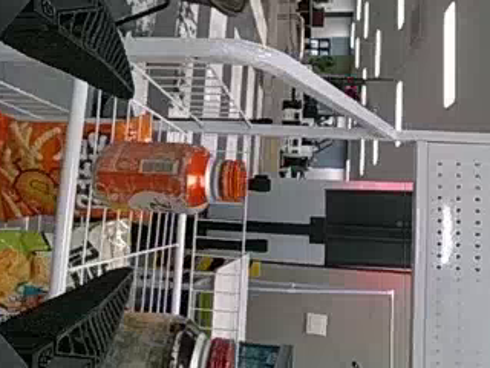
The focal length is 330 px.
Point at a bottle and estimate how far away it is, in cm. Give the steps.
Pixel: (153, 177)
Opposite edges: (93, 172), (245, 182)
Apparent size = sqrt((245 - 93)^2 + (182 - 172)^2) = 152 px
Real size: about 13.3 cm
Distance from the camera = focal length * real size / apparent size = 330 * 13.3 / 152 = 28.9 cm
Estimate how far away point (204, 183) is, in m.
0.287
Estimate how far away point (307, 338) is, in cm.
201.2
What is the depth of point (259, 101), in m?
5.979
